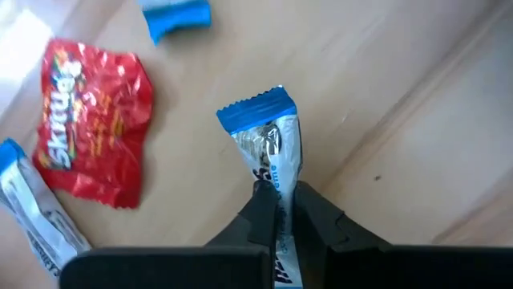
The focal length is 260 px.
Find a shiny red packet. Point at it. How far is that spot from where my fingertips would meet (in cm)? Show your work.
Where the fingertips would meet: pixel (282, 192), depth ≈ 11.0 cm
Shiny red packet: pixel (94, 81), depth ≈ 13.2 cm
Forward = object depth - fingertip depth = 13.2 - 11.0 = 2.2 cm
Right of the fingertips ≈ -9.4 cm
Down from the fingertips ≈ -5.3 cm
Total distance = √(forward² + right² + down²) = √(2.2² + (-9.4)² + (-5.3)²) = 11.0 cm
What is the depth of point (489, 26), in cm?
11.2
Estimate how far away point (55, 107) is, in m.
0.136
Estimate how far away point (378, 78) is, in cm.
12.0
